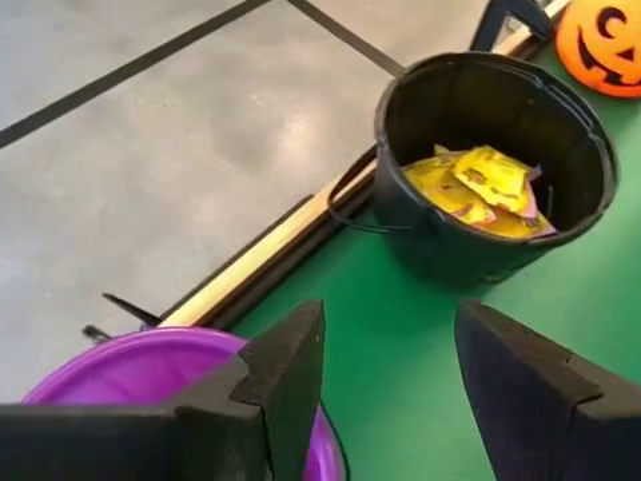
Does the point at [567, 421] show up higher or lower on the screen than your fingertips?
lower
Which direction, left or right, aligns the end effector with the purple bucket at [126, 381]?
left
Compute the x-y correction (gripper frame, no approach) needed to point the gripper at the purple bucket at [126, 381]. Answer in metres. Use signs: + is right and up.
(-0.137, -0.097)
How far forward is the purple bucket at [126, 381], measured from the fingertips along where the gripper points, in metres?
0.101
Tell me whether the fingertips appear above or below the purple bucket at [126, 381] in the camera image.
above
